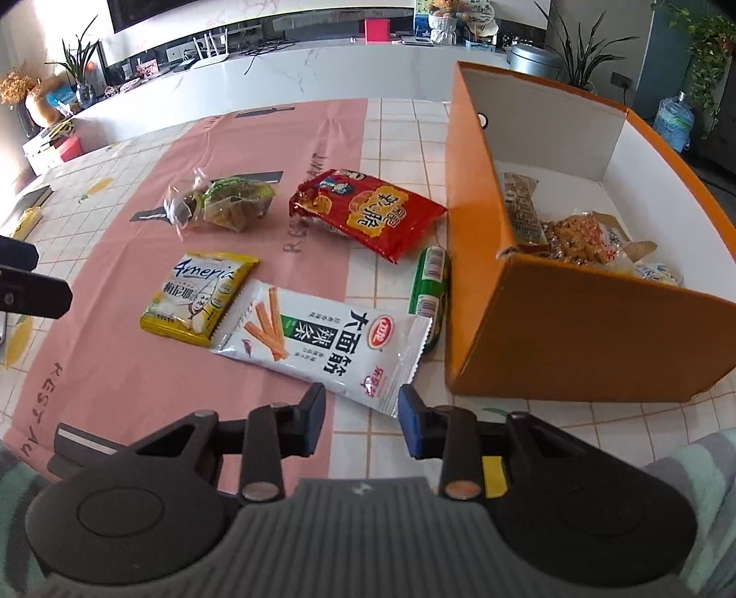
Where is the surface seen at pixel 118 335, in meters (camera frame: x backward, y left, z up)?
(-0.229, 0.200, -0.021)

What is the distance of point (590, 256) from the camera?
0.23 meters

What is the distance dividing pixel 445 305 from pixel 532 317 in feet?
0.31

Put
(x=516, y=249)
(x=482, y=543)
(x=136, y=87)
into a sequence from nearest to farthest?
(x=482, y=543)
(x=516, y=249)
(x=136, y=87)

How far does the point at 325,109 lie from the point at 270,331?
0.40 metres

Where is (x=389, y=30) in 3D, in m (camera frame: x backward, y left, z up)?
(-1.309, -0.131, 1.405)

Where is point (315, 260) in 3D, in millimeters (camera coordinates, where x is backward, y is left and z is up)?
(-266, 37, 38)

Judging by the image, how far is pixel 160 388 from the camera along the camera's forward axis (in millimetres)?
202

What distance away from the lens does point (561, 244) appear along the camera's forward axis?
0.24 m

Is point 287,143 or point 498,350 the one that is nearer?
point 498,350

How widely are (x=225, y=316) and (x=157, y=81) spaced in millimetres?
1870

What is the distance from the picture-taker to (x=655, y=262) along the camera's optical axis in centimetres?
18.4

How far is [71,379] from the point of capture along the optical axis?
20.4 cm

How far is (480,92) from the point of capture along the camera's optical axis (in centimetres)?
29.7

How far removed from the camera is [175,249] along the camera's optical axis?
0.932ft

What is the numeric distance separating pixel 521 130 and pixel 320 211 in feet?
0.84

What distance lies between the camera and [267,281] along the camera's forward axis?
0.26 meters

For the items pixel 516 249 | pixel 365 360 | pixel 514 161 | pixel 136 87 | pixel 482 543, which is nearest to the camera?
pixel 482 543

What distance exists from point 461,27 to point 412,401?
1.93 metres

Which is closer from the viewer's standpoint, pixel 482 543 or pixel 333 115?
pixel 482 543

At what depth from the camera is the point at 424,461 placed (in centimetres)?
17.7

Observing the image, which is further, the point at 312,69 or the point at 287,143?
the point at 312,69

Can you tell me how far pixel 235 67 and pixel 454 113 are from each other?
1603 mm
